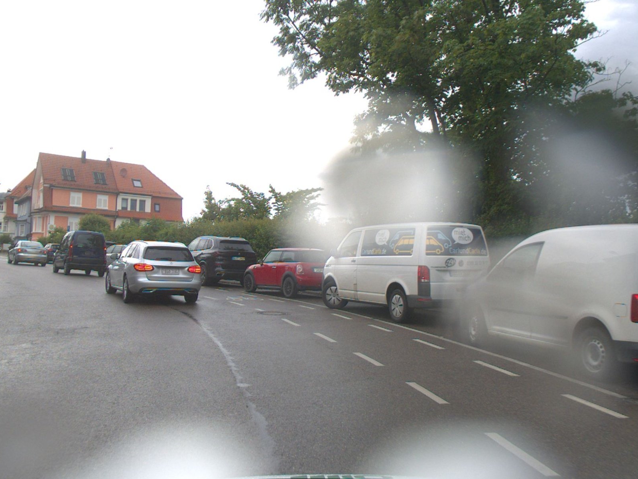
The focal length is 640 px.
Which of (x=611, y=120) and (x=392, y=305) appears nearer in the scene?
(x=392, y=305)

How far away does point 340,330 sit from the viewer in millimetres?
12286

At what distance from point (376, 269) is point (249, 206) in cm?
2297

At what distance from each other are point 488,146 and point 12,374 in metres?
13.2

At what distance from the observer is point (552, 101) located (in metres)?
15.6

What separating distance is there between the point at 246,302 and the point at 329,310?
2922 mm

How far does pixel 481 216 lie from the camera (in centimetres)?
2066

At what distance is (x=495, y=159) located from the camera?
57.6 feet

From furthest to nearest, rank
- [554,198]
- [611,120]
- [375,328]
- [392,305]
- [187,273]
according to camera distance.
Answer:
[611,120]
[554,198]
[187,273]
[392,305]
[375,328]

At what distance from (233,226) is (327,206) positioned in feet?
21.6

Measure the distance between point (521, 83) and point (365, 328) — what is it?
6.81 meters

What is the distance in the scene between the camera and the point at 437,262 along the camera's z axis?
12617mm

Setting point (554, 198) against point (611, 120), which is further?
point (611, 120)

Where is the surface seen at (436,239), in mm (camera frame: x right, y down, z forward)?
(2326, -6, 12742)

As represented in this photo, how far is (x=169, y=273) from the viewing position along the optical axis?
48.3 feet

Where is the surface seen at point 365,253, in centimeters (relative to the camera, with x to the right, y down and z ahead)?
(105, 29, 1451)

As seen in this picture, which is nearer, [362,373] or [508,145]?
[362,373]

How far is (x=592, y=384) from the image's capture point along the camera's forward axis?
7683 millimetres

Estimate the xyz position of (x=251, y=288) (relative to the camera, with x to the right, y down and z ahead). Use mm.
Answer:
(-2197, 1514, 20784)

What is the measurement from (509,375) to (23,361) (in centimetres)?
638

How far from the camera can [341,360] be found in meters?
8.86

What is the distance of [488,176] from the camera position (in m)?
21.1

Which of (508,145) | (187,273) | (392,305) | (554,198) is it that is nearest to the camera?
(392,305)
